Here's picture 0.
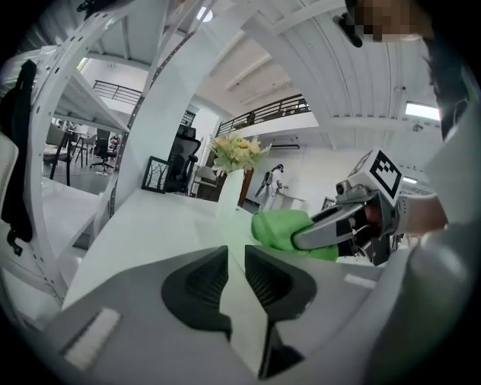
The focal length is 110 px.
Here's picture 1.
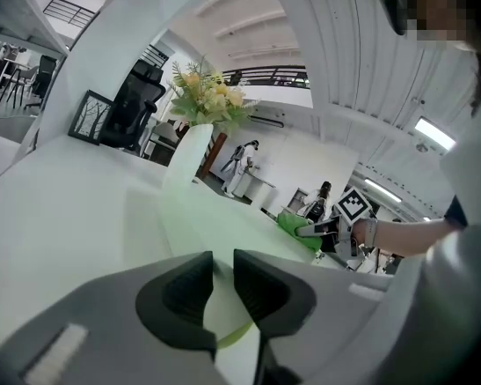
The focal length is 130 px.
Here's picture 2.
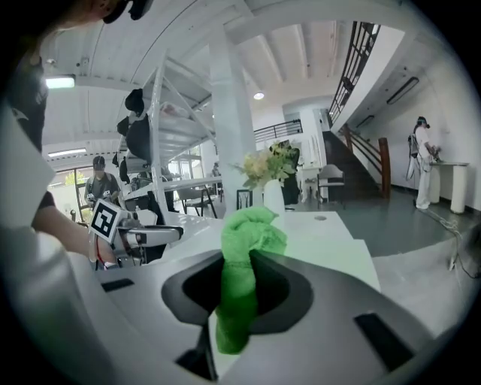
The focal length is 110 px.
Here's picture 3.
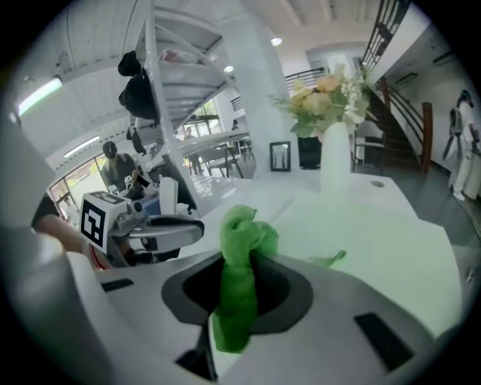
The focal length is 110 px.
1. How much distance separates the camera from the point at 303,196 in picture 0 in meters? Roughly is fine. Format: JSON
{"result_m": 3.1}
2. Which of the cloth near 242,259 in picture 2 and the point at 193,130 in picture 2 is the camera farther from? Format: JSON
{"result": "point at 193,130 in picture 2"}
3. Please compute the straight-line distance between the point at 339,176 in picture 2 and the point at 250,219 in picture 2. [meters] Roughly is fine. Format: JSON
{"result_m": 2.4}
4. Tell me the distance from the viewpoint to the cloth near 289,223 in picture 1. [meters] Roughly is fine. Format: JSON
{"result_m": 0.4}
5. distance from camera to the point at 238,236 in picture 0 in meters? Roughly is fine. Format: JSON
{"result_m": 0.3}
